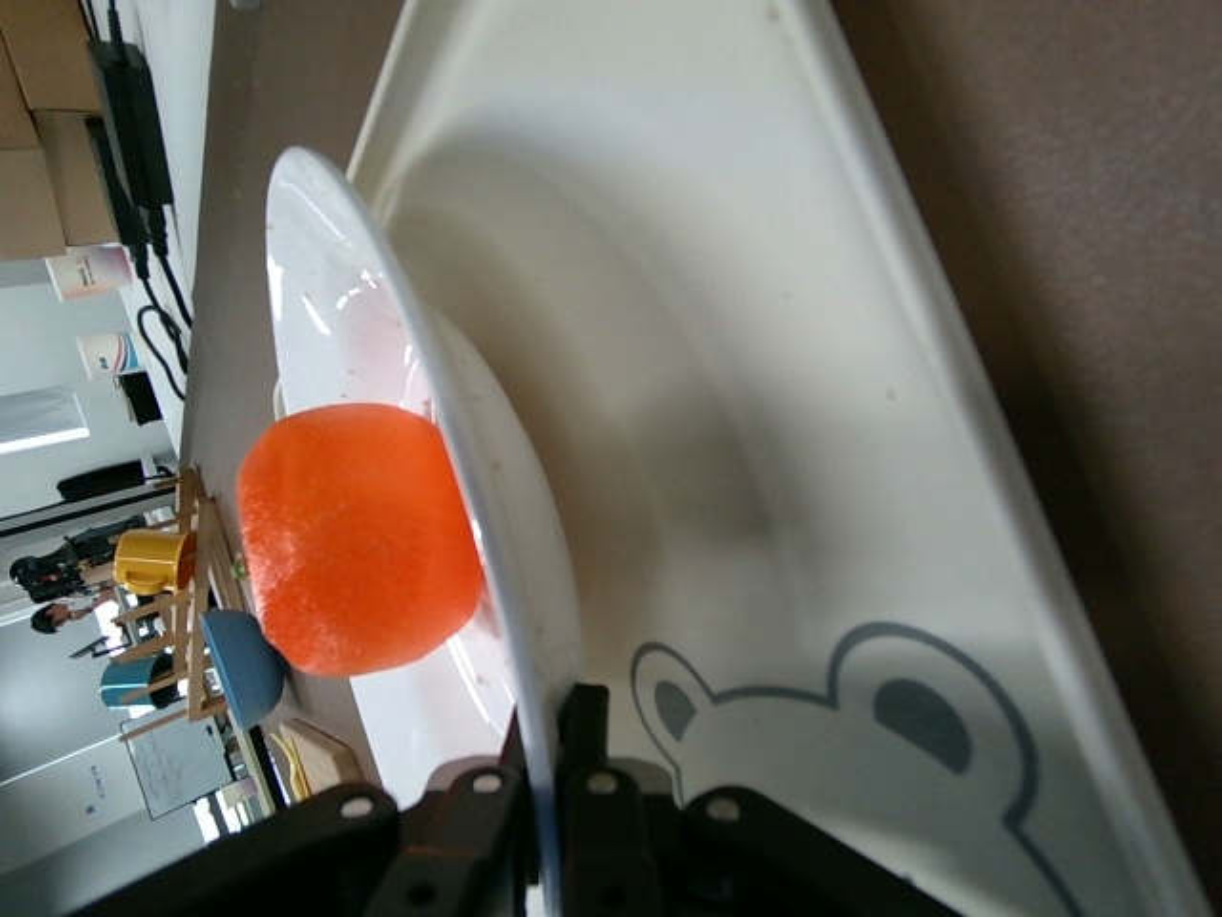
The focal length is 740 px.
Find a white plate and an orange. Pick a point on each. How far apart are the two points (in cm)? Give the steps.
White plate: at (358, 339), depth ≈ 22.4 cm
Orange: at (363, 558), depth ≈ 16.4 cm
Gap across the image ≈ 6.3 cm
Depth gap = 22.4 - 16.4 = 6.0 cm
Total distance = √(gap across the image² + depth gap²) = √(6.3² + 6.0²) = 8.7 cm
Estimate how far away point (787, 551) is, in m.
0.127
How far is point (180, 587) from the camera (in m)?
0.884
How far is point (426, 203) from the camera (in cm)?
20.5
